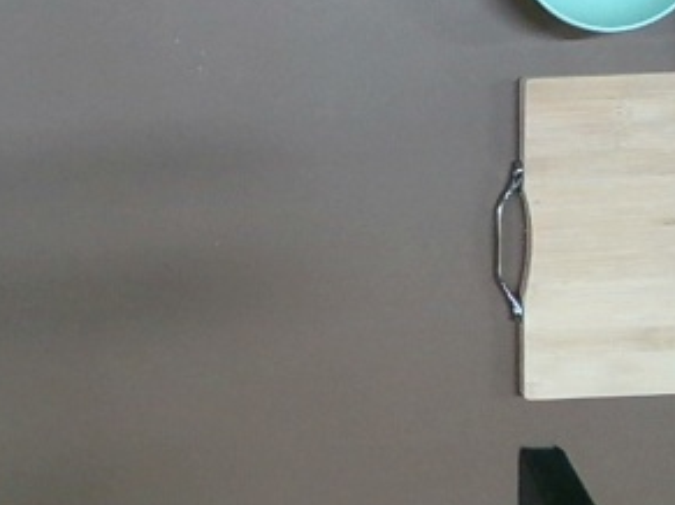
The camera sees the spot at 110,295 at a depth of 655 mm.
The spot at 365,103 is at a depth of 626 mm.
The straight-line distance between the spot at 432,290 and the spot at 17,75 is 333 mm.
